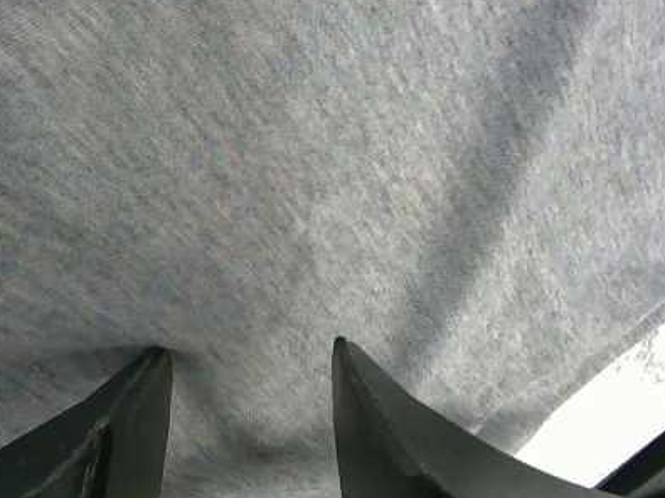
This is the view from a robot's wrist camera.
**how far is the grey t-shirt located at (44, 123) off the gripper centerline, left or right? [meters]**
left: 0.035 metres

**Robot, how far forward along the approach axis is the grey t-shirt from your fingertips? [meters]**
roughly 0.013 metres

